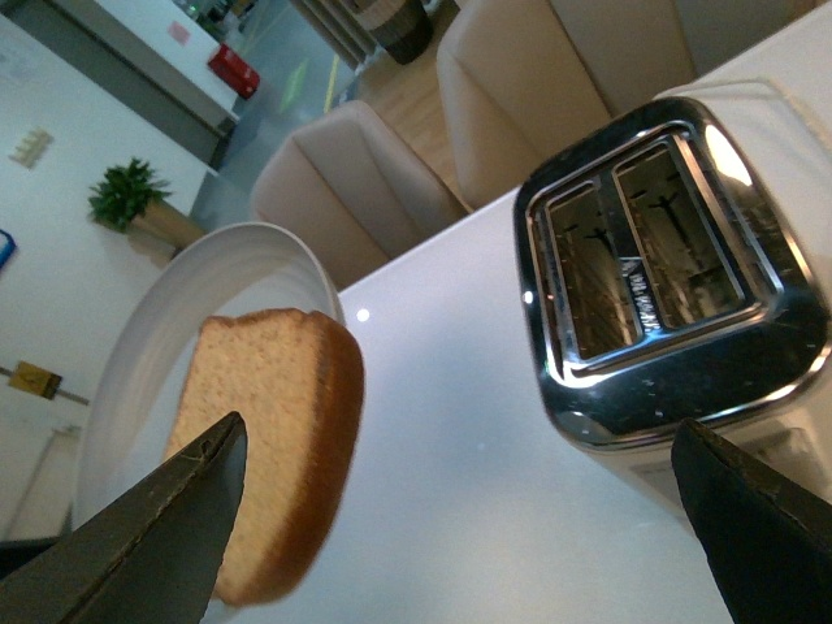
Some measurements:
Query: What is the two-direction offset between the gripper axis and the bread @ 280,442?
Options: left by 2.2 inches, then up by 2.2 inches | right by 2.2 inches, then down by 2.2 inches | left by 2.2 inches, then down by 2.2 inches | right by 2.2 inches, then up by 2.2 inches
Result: left by 2.2 inches, then down by 2.2 inches
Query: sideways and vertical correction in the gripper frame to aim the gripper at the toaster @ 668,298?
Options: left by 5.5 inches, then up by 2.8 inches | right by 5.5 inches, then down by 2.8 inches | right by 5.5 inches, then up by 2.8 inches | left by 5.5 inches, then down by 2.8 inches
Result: right by 5.5 inches, then down by 2.8 inches
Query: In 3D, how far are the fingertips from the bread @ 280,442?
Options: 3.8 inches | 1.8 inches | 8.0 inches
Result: 3.8 inches
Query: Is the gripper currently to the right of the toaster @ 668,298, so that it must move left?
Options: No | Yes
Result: No
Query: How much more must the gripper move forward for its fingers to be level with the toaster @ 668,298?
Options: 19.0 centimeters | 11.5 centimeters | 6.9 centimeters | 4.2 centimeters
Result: 19.0 centimeters
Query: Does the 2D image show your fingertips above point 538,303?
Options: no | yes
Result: no
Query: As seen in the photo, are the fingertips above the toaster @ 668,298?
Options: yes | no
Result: no
